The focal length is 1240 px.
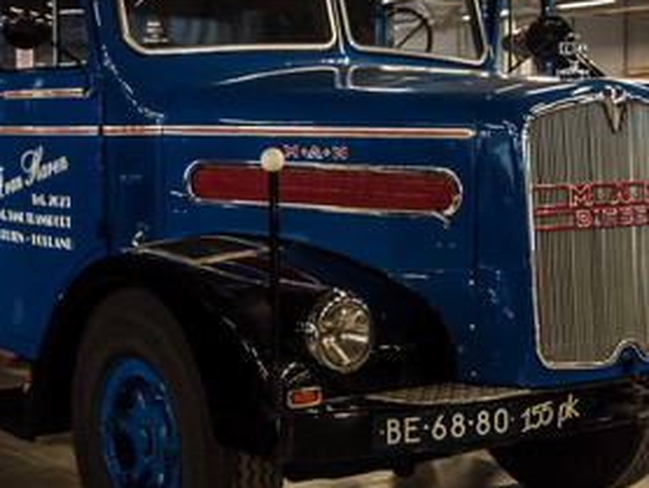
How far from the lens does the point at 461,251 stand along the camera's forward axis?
412cm

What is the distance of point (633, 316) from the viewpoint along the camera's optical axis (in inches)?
171

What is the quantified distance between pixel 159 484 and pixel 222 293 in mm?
788

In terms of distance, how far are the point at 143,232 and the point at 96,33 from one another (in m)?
0.80

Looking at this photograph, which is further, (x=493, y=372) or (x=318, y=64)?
(x=318, y=64)

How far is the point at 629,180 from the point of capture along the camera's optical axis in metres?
4.34

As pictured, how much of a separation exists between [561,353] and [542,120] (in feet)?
2.51

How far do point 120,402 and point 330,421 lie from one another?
1001 millimetres

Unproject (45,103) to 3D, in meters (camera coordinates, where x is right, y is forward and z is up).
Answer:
(-1.17, 5.11, 0.59)

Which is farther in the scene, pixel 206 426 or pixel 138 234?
pixel 138 234

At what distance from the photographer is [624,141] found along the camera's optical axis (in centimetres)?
432

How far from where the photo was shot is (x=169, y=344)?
398 cm

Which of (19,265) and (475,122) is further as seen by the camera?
(19,265)

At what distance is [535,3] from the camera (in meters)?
6.17

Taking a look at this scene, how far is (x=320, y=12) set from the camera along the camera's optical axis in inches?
200

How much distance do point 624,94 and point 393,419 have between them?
1.44 metres

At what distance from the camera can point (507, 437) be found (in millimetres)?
3922

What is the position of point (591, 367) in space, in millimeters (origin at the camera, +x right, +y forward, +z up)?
(878, 4204, -407)

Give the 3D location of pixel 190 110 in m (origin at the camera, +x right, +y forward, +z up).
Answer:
(-0.51, 4.63, 0.50)

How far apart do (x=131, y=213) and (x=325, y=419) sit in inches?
59.7

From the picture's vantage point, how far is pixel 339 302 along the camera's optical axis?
381 centimetres
